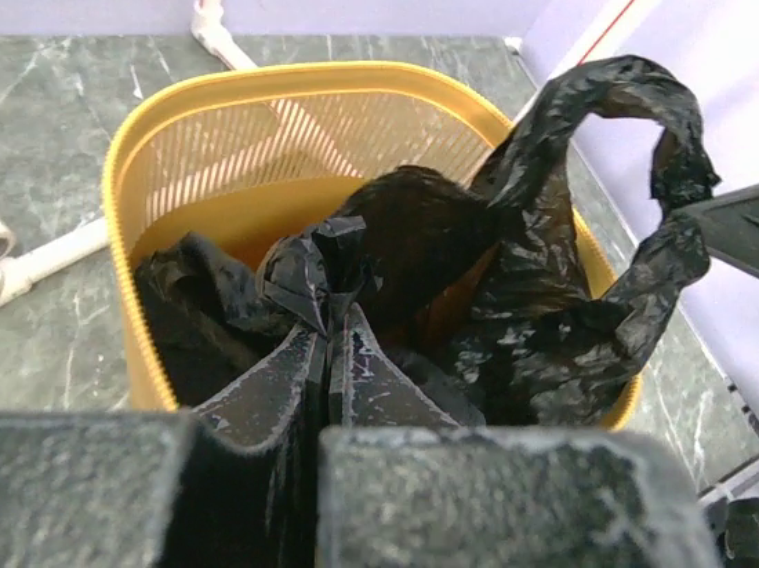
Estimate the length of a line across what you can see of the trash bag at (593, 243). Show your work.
True size ≈ 9.9 cm
Edges: (501, 230), (708, 261)
Size in the image = √((708 − 501)² + (261 − 230)²) = 209 px
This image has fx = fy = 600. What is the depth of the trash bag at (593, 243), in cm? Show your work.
Depth = focal length × true size / size in the image = 600 × 9.9 / 209 = 28.4 cm
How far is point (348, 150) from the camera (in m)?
0.41
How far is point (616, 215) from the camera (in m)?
0.87
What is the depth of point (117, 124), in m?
0.62
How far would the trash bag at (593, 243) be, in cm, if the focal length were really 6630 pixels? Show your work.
Depth = focal length × true size / size in the image = 6630 × 9.9 / 209 = 314.1 cm
